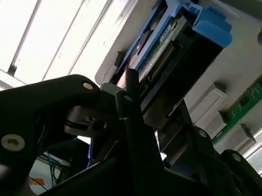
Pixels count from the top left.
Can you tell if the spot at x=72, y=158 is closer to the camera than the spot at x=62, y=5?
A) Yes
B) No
B)
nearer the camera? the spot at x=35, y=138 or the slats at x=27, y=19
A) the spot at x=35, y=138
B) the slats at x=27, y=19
A)
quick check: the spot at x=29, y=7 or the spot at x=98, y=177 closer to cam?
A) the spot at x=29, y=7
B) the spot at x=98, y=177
B)
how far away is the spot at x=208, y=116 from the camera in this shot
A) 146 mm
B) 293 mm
B)
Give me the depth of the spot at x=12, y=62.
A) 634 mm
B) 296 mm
B)
